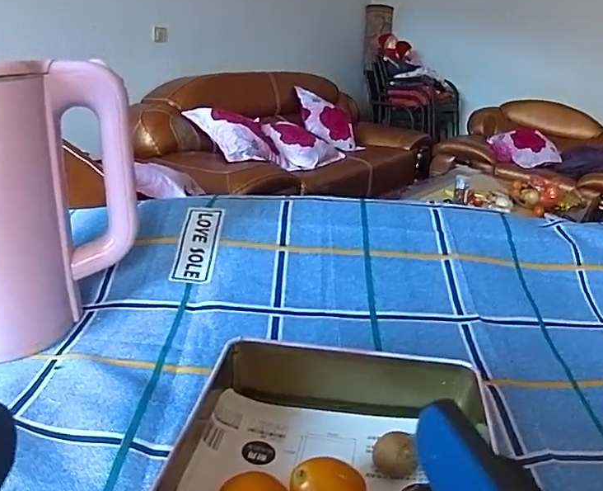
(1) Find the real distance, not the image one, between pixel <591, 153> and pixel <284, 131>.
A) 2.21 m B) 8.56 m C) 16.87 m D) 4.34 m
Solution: A)
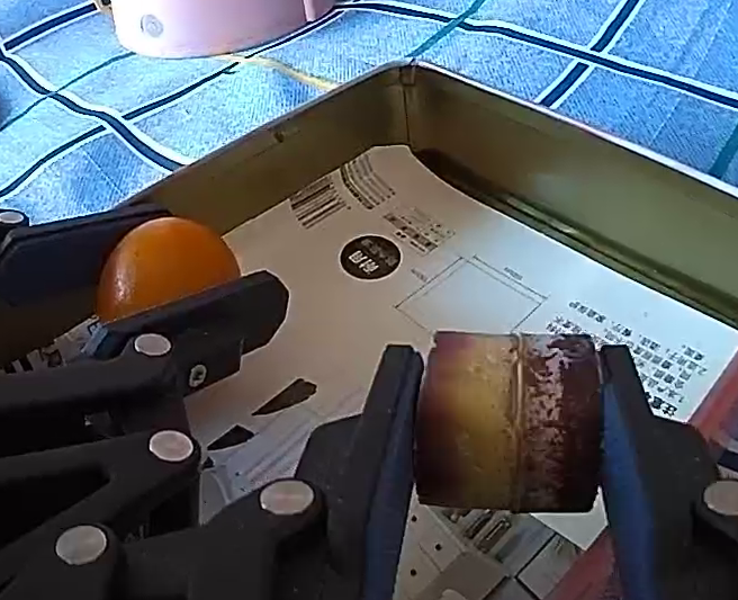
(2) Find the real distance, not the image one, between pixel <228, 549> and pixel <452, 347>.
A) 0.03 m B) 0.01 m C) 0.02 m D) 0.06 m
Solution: D)
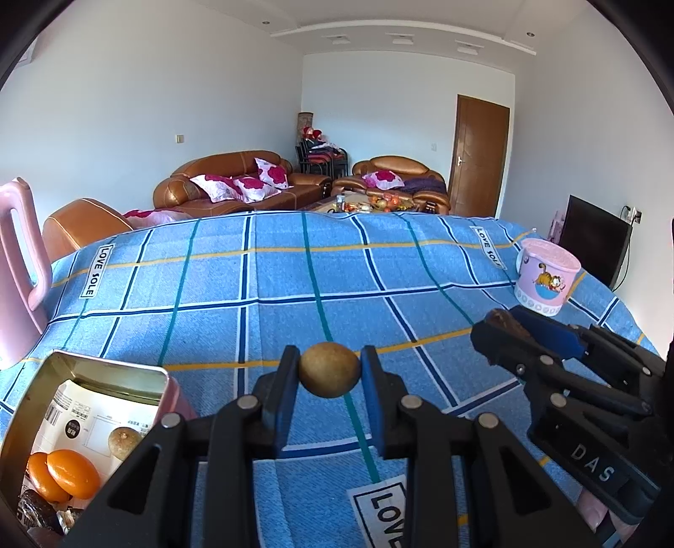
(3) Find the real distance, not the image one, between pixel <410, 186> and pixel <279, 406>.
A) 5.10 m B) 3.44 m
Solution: B)
